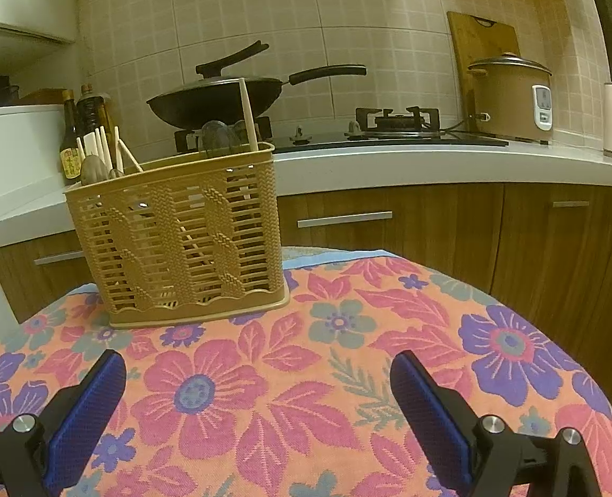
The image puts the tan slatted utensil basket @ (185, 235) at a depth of 255 mm.
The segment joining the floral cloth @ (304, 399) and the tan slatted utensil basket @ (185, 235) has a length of 159 mm.
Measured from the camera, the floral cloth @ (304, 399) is 200 mm away.
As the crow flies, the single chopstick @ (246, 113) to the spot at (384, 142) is 348 mm.
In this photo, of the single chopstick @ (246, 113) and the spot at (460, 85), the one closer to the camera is the single chopstick @ (246, 113).
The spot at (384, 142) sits 521 mm from the camera.
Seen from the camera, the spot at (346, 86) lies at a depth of 942 mm.
